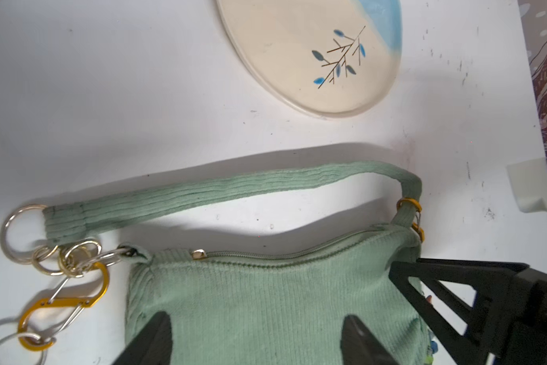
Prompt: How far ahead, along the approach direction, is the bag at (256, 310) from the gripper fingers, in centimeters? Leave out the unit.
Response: 6.9

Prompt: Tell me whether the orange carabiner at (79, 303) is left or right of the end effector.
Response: left

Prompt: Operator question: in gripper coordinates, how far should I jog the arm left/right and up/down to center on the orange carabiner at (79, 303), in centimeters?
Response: left 10.8, down 5.0

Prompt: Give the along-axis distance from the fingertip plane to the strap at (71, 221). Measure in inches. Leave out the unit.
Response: 2.7

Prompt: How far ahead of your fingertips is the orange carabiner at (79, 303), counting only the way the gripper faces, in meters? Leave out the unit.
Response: 0.048

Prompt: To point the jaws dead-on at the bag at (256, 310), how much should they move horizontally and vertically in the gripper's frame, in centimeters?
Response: left 0.1, down 8.3

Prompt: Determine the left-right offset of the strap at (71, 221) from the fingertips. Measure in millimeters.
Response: left 112

